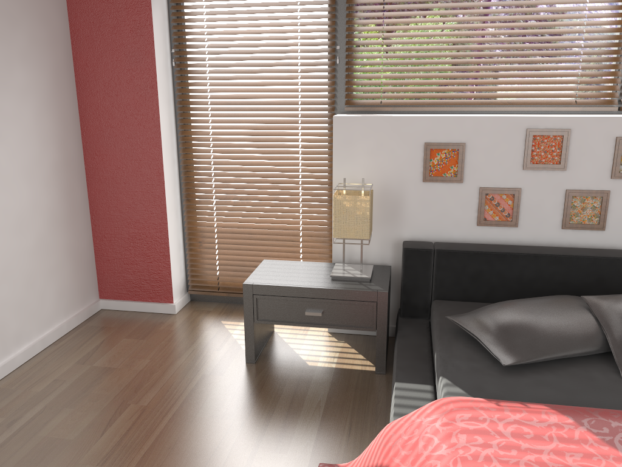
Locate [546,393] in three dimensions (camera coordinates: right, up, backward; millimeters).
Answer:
(811, -551, -1855)

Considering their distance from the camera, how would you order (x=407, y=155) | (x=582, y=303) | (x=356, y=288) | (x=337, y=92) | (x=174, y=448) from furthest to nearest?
(x=337, y=92) > (x=407, y=155) > (x=356, y=288) > (x=582, y=303) > (x=174, y=448)

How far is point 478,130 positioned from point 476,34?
0.54 m

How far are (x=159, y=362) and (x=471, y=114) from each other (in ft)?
6.88

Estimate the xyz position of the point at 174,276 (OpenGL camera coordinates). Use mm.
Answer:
(-843, -263, -3314)

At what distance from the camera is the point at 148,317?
3.27 meters

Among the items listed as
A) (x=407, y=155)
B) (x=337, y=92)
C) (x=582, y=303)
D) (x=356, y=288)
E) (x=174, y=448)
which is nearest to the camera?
(x=174, y=448)

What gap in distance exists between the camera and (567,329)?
211 cm

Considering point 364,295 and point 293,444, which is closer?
point 293,444

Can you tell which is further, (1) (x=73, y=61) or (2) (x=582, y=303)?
(1) (x=73, y=61)

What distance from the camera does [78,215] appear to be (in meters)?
3.15

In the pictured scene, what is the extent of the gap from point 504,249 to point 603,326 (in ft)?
2.03

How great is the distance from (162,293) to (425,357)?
67.6 inches

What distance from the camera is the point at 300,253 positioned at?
10.8 ft

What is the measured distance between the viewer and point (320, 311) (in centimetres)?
258

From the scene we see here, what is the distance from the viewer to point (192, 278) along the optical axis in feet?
11.3

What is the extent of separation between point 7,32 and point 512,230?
2648 millimetres

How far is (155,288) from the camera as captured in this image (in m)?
3.32

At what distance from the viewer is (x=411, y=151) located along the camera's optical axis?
275 cm

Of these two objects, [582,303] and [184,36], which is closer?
[582,303]

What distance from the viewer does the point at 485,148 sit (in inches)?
105

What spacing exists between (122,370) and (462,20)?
2477 mm

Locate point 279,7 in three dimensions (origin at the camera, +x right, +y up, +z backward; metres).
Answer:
(-0.18, 1.26, -3.01)
